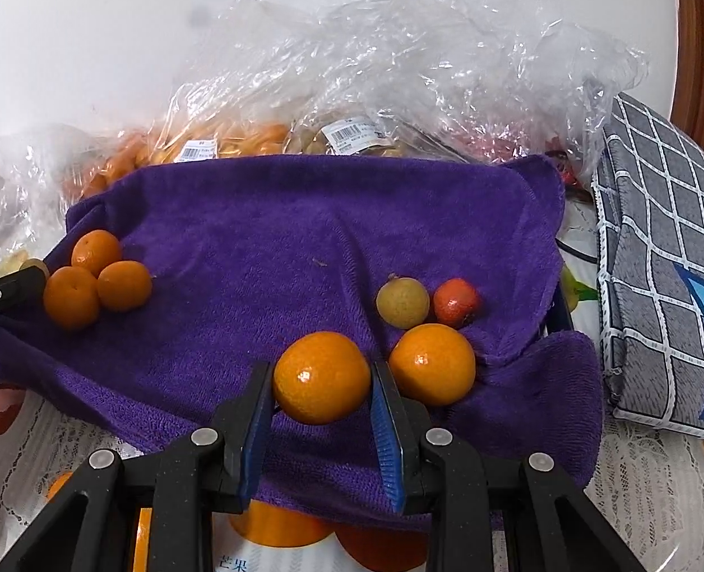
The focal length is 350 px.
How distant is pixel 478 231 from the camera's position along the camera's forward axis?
0.687 feet

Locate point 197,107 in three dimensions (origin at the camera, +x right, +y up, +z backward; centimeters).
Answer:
(-16.6, 19.7, -31.4)

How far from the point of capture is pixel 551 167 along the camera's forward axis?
200 mm

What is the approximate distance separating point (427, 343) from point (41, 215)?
41.0 centimetres

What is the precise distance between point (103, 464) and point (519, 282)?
18.5cm

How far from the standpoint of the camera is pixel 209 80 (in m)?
0.310

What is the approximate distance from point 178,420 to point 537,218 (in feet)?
0.656

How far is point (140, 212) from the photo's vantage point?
25.7cm

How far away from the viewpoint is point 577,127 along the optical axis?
0.200m

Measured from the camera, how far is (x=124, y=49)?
30.4cm

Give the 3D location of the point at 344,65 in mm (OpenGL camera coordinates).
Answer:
(-3, 212, -285)

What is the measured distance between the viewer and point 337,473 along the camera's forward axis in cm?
9.0

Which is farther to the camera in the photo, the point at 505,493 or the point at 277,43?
the point at 277,43

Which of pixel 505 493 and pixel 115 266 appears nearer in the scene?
pixel 505 493

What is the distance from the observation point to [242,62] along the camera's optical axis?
0.989 feet

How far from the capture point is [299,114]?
29.9 cm

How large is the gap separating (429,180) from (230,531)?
0.756 feet

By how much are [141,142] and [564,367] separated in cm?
46.1

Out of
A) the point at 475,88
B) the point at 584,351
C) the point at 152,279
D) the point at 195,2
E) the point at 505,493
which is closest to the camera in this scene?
the point at 505,493

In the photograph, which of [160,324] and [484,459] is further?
[160,324]

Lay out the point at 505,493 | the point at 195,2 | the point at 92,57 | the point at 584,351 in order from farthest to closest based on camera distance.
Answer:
the point at 92,57
the point at 195,2
the point at 584,351
the point at 505,493

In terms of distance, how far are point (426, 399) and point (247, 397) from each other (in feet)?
0.221

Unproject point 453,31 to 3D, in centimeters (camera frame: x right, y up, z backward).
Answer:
(8.8, 20.6, -21.7)
